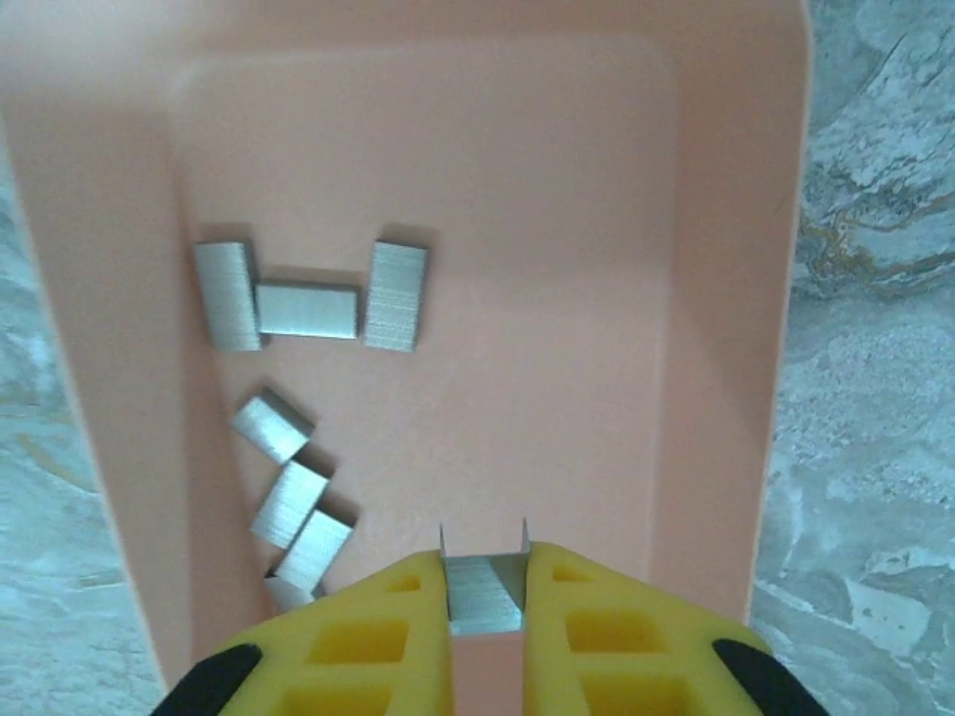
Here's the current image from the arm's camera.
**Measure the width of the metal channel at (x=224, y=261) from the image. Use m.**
roughly 0.012 meters

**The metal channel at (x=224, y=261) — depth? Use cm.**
roughly 13.9 centimeters

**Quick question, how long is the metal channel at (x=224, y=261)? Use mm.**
roughly 27 millimeters

